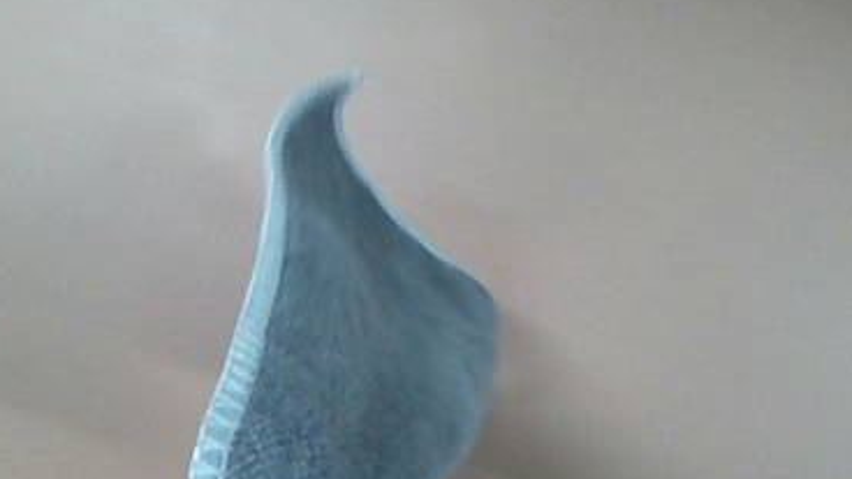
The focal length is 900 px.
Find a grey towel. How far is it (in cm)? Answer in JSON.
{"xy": [357, 376], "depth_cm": 20.4}
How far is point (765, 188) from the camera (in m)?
0.436
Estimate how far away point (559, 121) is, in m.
0.446
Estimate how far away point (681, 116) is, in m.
0.439
